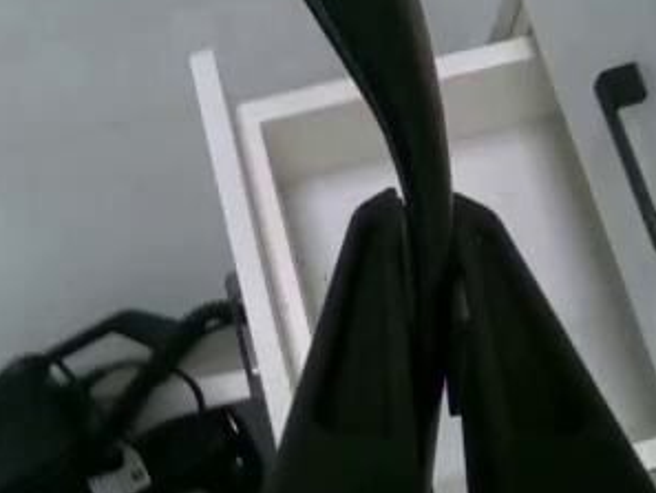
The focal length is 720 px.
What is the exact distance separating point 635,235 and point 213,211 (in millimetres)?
721

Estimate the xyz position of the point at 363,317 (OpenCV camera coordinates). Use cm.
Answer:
(0.5, 1.0, 9.9)

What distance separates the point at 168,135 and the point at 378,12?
3.387 ft

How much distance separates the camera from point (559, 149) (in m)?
0.644

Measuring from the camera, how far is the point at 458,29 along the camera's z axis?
69.1 cm

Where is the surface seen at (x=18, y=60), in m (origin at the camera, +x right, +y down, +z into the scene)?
(-0.482, -0.289, 1.144)

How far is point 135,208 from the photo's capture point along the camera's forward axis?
106.6cm

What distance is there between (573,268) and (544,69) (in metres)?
0.179

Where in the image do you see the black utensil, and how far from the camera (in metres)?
[376,18], 0.085 metres

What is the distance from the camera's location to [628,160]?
358 millimetres

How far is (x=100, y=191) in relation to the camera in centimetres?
108.1

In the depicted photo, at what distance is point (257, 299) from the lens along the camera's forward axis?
1.566 ft

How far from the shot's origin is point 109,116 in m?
1.101

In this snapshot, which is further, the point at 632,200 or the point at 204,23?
the point at 204,23

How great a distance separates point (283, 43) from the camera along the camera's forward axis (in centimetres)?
106.3

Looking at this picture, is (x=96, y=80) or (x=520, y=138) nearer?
(x=520, y=138)

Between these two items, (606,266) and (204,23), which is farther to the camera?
(204,23)

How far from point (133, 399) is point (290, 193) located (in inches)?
11.22
